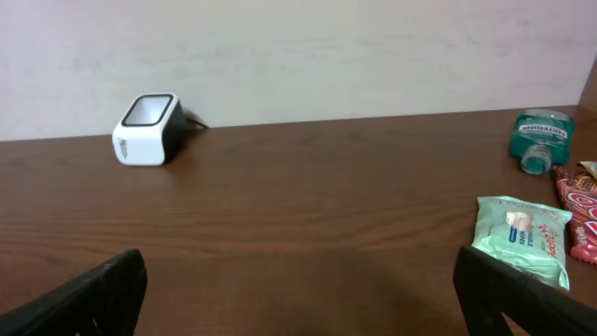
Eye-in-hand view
* **the teal bottle seen at 539,140 camera distance:** 0.425 m
* **viewer distance to the pale green wipes packet seen at 522,239:** 0.271 m
* **point 432,229 distance to camera:** 0.339 m
* **measured depth of point 426,257:** 0.306 m
* **farther from viewpoint point 421,271 vs point 419,157:** Point 419,157
* **point 184,108 depth:** 0.607 m
* **camera depth of point 19,39:** 0.542 m
* **point 82,148 depth estimate:** 0.582 m
